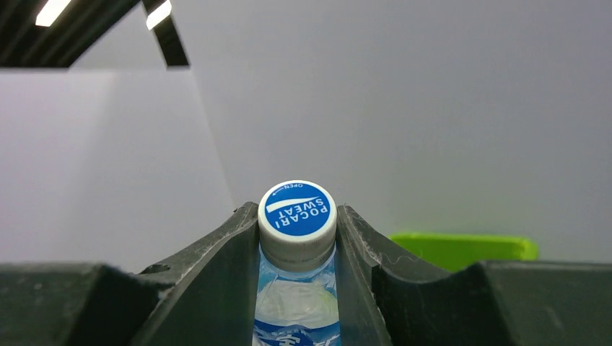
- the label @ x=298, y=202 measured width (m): 0.023
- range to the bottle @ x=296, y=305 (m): 0.132
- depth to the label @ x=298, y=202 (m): 0.114
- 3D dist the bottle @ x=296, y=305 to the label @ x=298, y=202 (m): 0.049
